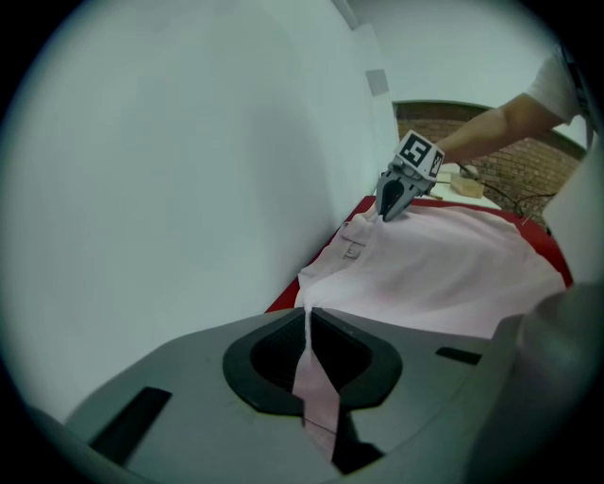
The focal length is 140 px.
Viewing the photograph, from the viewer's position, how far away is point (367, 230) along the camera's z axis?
1.019ft

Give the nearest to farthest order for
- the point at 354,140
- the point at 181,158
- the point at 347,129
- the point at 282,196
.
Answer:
the point at 181,158 < the point at 282,196 < the point at 347,129 < the point at 354,140

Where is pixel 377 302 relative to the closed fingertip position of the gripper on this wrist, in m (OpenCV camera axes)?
(0.080, 0.022, 0.045)

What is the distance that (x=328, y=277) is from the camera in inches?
7.79

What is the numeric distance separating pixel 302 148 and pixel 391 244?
23.8 centimetres

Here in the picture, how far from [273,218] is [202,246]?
97 mm

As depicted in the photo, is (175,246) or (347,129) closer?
(175,246)

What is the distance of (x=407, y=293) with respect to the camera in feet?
0.514

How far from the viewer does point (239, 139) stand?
130mm

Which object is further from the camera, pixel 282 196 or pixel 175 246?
pixel 282 196

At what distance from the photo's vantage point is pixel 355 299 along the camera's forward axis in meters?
0.159

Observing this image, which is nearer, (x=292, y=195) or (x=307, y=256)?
(x=292, y=195)

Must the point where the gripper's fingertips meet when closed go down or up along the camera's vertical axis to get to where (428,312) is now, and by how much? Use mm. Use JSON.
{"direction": "down", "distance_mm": 37}

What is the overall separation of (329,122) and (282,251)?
32.6 centimetres

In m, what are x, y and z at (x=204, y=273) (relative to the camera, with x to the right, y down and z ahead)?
(-0.099, 0.033, 0.123)

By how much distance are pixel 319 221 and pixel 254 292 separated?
18.7 centimetres

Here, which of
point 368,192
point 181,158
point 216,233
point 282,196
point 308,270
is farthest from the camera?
point 368,192

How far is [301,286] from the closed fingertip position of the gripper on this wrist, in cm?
10.5

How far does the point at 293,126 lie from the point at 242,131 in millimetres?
104

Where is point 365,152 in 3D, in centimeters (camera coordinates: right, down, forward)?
(28.8, -41.2, 58.4)

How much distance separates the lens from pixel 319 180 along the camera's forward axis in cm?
27.6

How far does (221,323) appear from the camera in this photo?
0.139m

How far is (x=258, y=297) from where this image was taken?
0.599 feet

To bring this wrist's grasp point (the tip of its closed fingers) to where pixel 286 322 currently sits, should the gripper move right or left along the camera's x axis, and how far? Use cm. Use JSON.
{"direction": "left", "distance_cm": 1.9}

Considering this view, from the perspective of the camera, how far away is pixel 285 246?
0.716ft

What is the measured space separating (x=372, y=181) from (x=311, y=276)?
73.9 cm

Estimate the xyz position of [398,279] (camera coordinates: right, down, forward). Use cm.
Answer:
(13.5, 5.7, 18.0)
